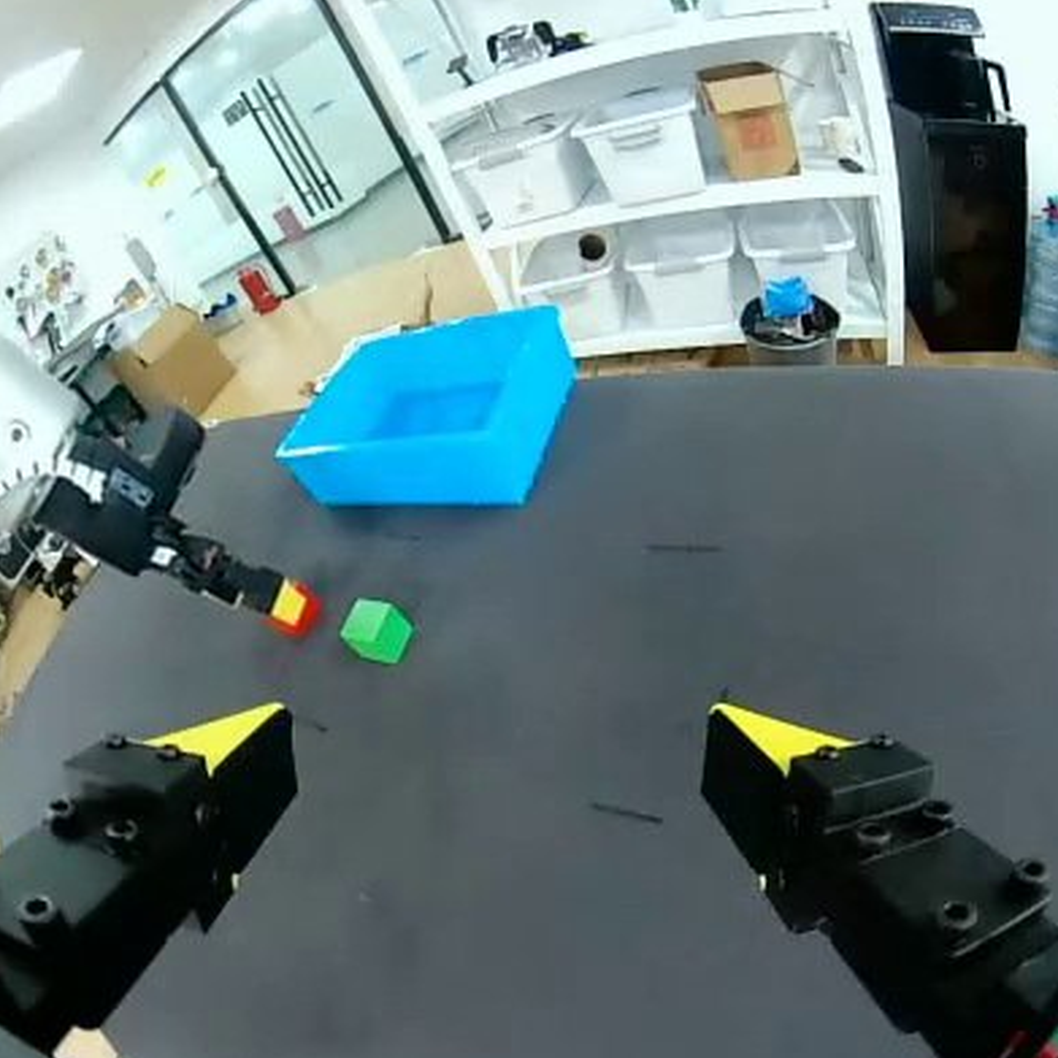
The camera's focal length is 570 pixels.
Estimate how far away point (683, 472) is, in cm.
38.1
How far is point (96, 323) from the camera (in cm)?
306.9
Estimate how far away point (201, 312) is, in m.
4.107
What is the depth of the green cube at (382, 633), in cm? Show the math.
Actual span: about 4.4 cm
Edges: (346, 615), (406, 645)
Span in the image = sqrt((406 - 346)^2 + (645 - 615)^2) = 67 px
Depth = focal length * actual span / span in the image = 570 * 4.4 / 67 = 37.4 cm
